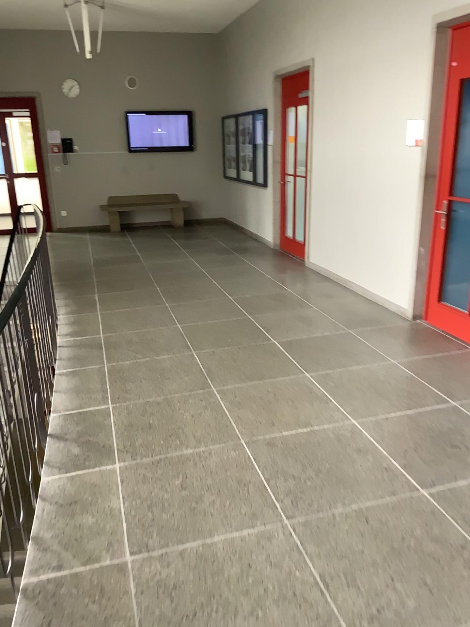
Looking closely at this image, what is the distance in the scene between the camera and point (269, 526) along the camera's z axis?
2277mm

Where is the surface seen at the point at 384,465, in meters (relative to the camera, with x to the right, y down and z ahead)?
(0.77, 0.81, 2.67)

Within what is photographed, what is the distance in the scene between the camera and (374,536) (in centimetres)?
220

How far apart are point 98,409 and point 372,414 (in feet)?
5.62

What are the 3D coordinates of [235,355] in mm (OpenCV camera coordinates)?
(8, 381, 4098)

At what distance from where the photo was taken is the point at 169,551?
84.9 inches

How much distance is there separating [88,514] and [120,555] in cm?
32

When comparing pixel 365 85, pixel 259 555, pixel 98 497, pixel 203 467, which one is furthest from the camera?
pixel 365 85

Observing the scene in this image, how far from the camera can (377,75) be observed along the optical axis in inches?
185

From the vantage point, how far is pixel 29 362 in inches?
102

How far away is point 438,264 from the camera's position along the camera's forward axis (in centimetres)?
438

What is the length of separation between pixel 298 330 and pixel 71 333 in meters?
2.03

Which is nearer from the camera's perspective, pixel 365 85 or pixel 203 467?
pixel 203 467

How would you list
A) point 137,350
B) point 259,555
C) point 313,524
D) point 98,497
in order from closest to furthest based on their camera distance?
point 259,555 < point 313,524 < point 98,497 < point 137,350

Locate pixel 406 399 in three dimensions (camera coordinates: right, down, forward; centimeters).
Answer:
(110, 59, 334)

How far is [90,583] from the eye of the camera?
2004mm

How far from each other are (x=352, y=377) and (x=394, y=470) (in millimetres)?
1084

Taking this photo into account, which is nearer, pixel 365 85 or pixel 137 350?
pixel 137 350

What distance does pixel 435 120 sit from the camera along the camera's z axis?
4.11 metres

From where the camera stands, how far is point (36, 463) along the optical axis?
262 centimetres

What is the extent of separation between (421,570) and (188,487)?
1091mm

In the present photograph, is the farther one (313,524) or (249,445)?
(249,445)

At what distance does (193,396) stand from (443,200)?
2.55m
